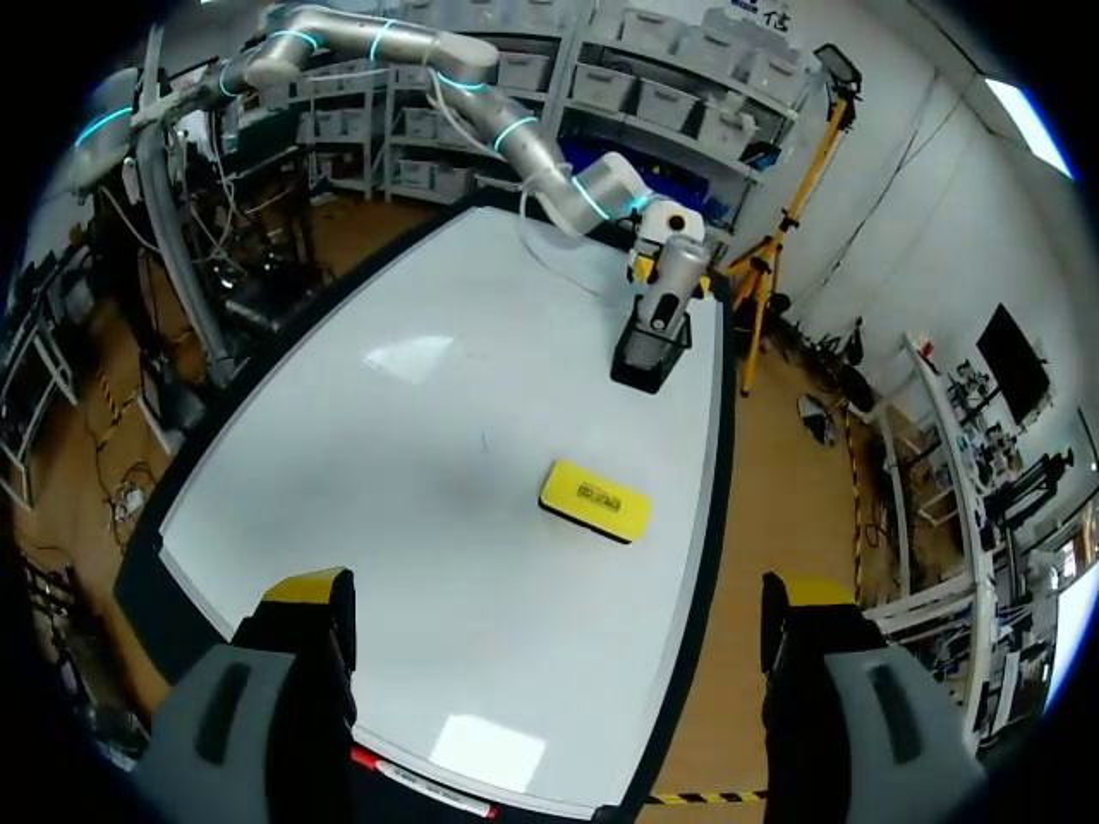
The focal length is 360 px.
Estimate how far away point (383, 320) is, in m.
0.461
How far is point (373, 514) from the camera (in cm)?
31.9
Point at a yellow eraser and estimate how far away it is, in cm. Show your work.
Position in the image: (586, 498)
Endpoints: (547, 482), (647, 525)
Apparent span = √((647 − 547)² + (525 − 482)²) = 109 px
Actual span ≈ 10.9 cm
Distance from the camera = focal length × actual span / apparent span = 360 × 10.9 / 109 = 36.0 cm
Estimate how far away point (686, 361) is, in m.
0.544
